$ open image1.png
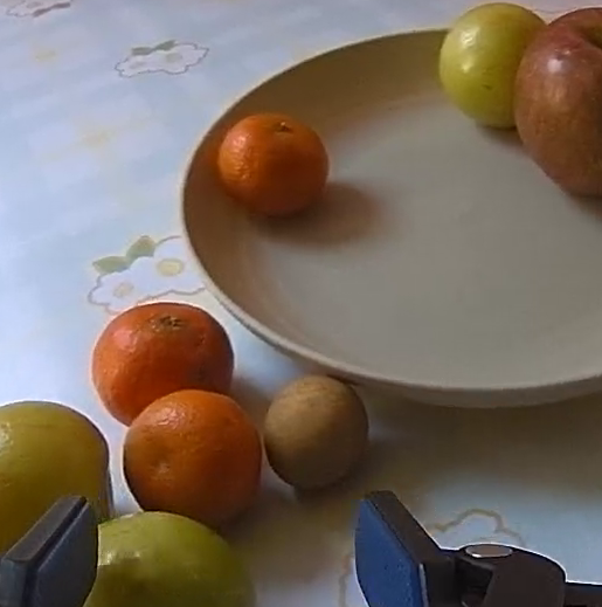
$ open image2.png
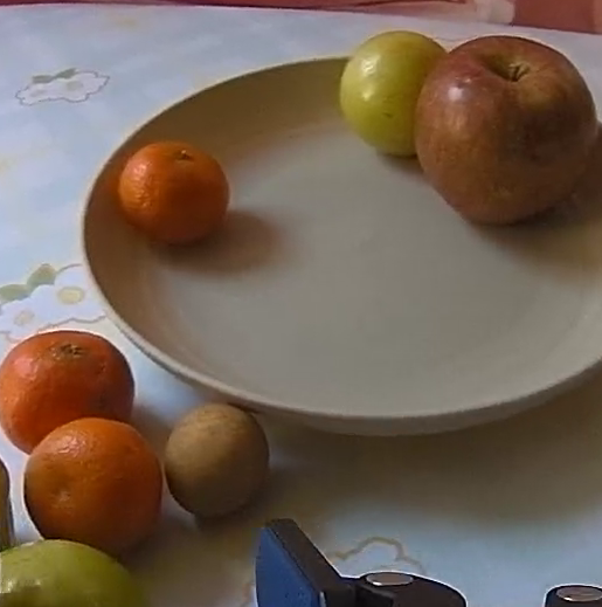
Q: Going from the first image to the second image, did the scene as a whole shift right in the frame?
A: no
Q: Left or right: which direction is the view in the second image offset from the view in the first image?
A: right
